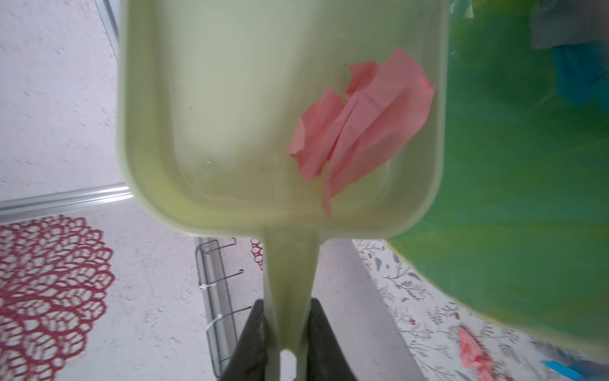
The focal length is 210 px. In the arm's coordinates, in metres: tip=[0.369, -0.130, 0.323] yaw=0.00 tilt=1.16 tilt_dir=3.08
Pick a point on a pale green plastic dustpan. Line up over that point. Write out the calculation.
Pale green plastic dustpan: pixel (227, 66)
Going straight down, the gripper lands at: (575, 189)
Error right in the image ≈ -0.041 m
Error up in the image ≈ 0.093 m
Image right, in the arm's axes = (cos(yaw), sin(yaw)) = (cos(0.00), sin(0.00)) = (1.000, 0.000)
Image up, in the arm's axes = (-sin(yaw), cos(yaw)) = (0.000, 1.000)
Move = error right × image right + error up × image up = -0.041 × (1.000, 0.000) + 0.093 × (0.000, 1.000) = (-0.041, 0.093) m
Target = tip + move = (0.369, -0.130) + (-0.041, 0.093) = (0.328, -0.037) m
Distance to move = √((-0.041)² + 0.093²) = 0.102 m
Lined up before the move (within 0.02 m)? 0.102 ≥ 0.02, so no
